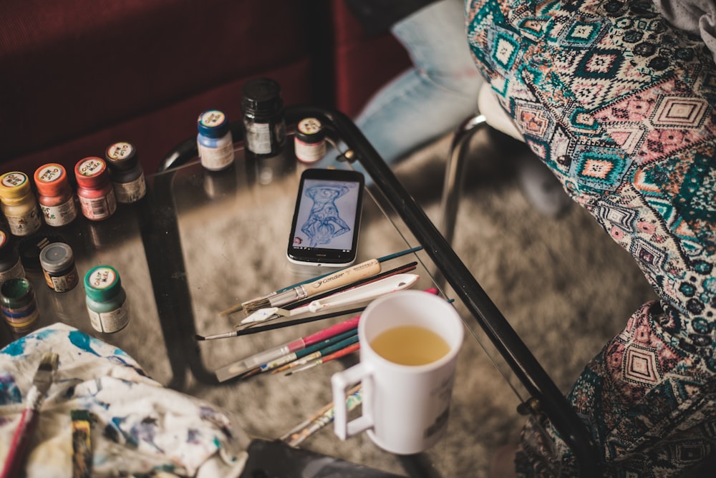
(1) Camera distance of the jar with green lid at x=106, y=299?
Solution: Around 96.0 centimetres
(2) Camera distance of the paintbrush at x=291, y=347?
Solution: Around 95.5 centimetres
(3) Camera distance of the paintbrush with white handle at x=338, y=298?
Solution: Around 98.8 centimetres
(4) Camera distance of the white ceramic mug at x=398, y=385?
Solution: Around 81.9 centimetres
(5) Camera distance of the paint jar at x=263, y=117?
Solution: Around 107.6 centimetres
